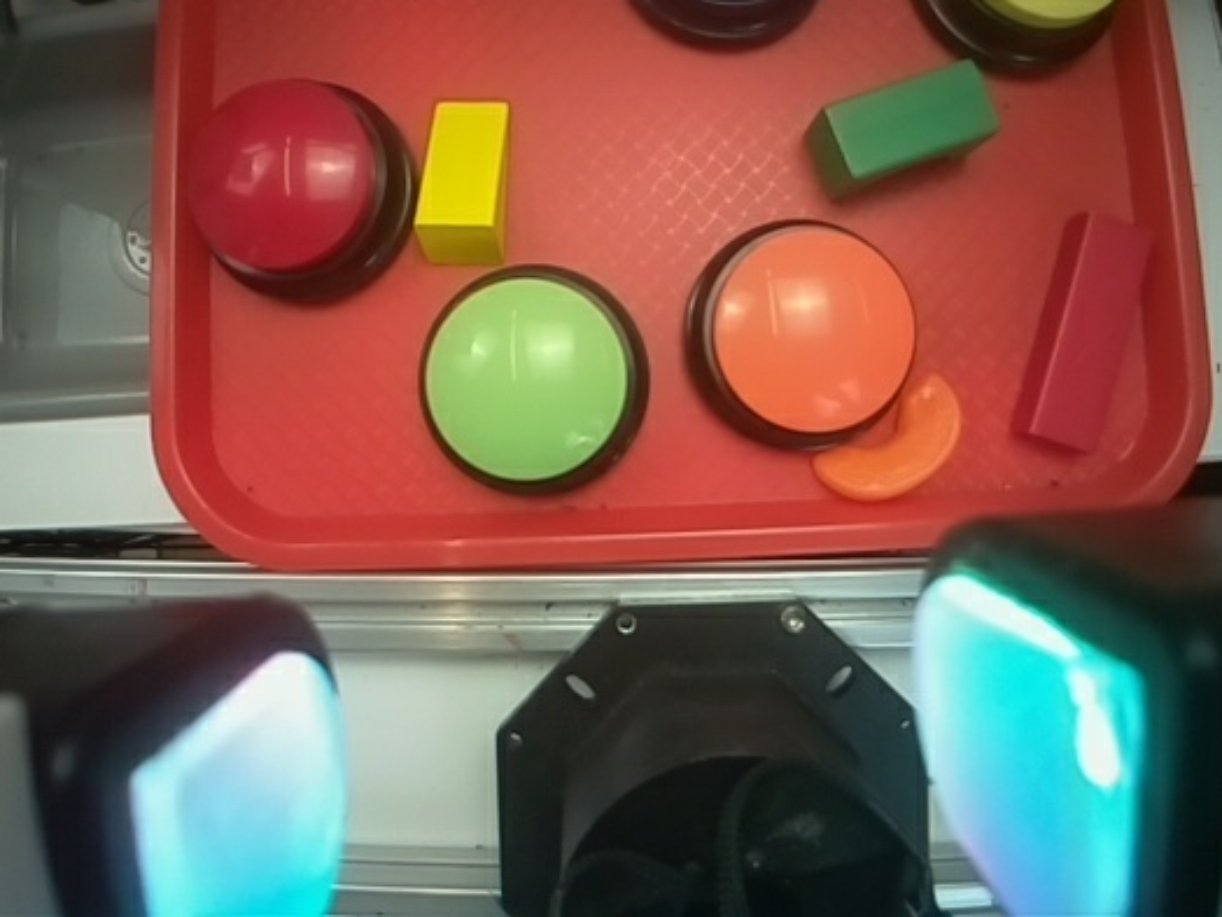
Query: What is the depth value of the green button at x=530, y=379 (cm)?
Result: ~26.7 cm
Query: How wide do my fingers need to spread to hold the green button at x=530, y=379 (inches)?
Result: ~3.2 in
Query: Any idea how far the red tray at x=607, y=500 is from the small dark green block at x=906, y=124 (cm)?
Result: ~17.7 cm
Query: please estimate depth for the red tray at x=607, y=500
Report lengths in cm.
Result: ~29.5 cm
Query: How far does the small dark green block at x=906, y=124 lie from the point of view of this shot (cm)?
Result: ~27.5 cm
